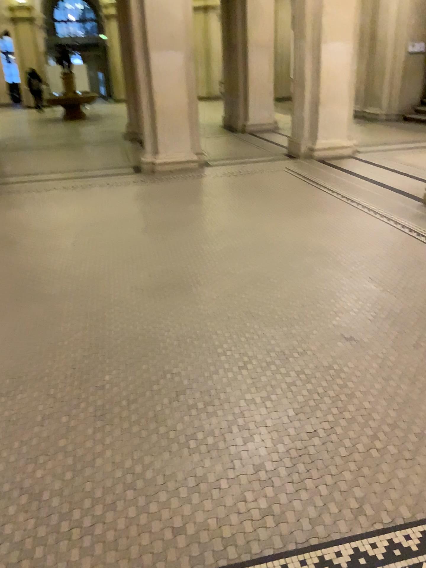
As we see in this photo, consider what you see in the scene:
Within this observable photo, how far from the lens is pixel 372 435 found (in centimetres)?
201

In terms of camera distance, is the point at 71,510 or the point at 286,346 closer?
the point at 71,510

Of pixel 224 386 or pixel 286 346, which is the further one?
pixel 286 346

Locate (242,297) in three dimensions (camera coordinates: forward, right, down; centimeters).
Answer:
(325, 21, 13)

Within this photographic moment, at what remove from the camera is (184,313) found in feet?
10.1

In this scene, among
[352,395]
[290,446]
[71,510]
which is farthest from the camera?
[352,395]

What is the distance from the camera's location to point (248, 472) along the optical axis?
72.8 inches

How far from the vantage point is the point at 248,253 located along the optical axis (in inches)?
159

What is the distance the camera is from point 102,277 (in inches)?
145

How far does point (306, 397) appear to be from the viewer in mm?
2258

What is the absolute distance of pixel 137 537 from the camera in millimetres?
1610

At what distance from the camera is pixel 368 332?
2762 millimetres

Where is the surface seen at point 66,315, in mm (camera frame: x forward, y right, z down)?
(3146, -969, 248)

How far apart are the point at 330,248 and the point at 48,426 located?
2746 mm

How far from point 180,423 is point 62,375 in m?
0.78

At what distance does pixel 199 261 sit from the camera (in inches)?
153

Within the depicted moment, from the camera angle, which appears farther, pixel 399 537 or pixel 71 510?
pixel 71 510

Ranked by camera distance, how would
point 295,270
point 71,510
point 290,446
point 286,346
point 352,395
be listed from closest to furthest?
point 71,510 < point 290,446 < point 352,395 < point 286,346 < point 295,270

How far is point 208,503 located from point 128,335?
132 centimetres

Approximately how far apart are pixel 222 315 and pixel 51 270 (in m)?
1.65

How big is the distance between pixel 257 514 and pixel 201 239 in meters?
2.98

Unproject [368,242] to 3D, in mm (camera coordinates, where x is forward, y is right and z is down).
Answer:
(4148, 1372, -316)

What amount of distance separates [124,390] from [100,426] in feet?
0.86
